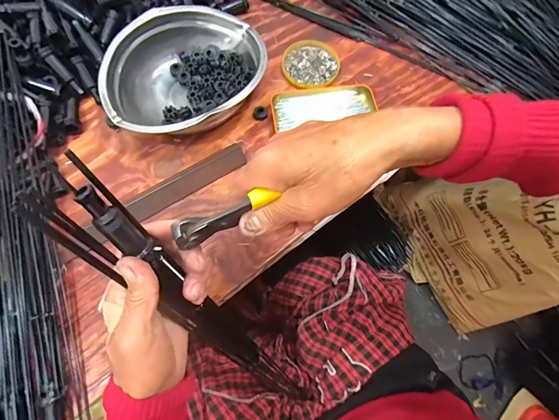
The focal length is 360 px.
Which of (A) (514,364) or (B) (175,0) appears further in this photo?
(A) (514,364)

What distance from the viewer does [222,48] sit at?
0.55 m

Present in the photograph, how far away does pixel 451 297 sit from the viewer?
1102 millimetres

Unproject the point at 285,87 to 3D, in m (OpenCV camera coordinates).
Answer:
(0.009, -0.180, 0.530)

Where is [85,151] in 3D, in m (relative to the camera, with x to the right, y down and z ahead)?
(-0.253, -0.077, 0.477)

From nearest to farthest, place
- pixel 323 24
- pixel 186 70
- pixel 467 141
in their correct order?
1. pixel 467 141
2. pixel 186 70
3. pixel 323 24

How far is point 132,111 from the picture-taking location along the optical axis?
1.540ft

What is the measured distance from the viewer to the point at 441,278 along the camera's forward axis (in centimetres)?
111.4

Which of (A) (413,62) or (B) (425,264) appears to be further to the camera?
(B) (425,264)

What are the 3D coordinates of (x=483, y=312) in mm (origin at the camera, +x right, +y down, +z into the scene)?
(591, 297, 1039)

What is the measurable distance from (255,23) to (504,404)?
1.27 m

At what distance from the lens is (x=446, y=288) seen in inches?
43.43

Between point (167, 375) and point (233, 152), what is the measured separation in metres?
0.29

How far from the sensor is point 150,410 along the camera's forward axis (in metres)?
0.26

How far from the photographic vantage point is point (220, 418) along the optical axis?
0.49 metres

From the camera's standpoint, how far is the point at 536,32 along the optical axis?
54.7 centimetres

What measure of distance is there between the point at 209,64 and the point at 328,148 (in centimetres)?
37.4

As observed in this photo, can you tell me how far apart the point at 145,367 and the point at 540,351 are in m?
1.28

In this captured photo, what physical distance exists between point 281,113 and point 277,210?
0.939 ft

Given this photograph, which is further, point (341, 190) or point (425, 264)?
point (425, 264)

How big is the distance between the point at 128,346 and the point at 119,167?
29.4cm

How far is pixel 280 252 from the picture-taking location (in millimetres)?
446

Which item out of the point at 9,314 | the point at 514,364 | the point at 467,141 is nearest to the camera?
the point at 467,141
